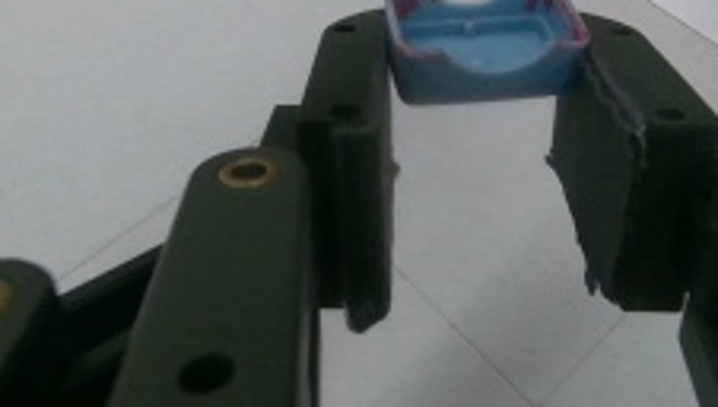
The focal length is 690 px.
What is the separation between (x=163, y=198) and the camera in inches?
6.69

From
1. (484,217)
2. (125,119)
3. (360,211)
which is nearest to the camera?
(360,211)

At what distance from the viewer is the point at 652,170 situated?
63 millimetres

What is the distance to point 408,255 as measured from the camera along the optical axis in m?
0.15

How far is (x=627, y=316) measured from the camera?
0.464ft

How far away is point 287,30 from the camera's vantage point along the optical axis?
7.64 inches

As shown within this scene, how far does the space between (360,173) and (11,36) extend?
17.5 centimetres

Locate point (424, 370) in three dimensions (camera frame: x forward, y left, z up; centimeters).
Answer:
(14.2, -1.4, -3.3)

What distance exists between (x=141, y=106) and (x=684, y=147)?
0.501ft

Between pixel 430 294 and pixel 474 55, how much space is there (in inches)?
3.13

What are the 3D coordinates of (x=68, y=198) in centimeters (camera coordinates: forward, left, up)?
(17.3, 6.9, 0.2)

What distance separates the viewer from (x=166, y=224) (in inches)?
6.56

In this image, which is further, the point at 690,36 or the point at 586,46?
the point at 690,36

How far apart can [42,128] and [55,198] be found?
0.077 ft

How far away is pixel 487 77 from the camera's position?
7.7 cm

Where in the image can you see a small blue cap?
(481, 42)

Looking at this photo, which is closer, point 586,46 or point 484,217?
point 586,46

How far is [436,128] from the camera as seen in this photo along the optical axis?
0.560ft
